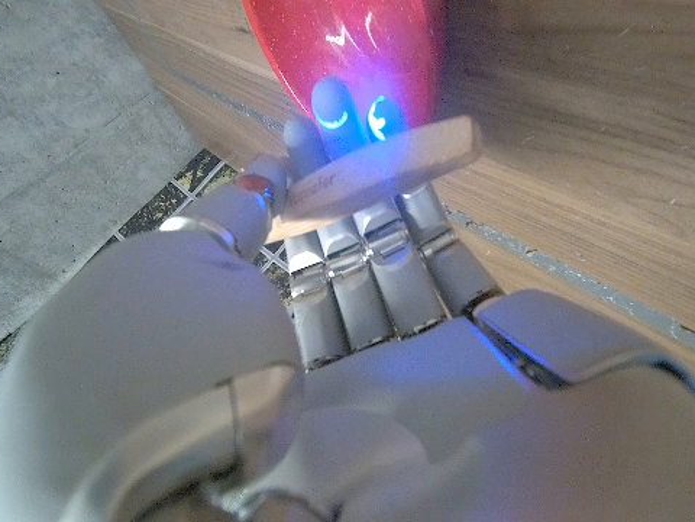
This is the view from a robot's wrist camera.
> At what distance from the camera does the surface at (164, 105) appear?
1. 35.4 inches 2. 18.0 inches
1. 35.4 inches
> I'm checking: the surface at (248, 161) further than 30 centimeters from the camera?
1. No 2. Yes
2. Yes
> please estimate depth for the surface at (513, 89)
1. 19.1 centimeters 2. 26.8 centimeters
1. 19.1 centimeters
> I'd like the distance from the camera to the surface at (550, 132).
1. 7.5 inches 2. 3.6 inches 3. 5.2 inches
1. 7.5 inches
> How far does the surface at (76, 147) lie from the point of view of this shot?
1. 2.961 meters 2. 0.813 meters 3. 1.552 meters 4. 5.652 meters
2. 0.813 meters
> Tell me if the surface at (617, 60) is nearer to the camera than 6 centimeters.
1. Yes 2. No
2. No
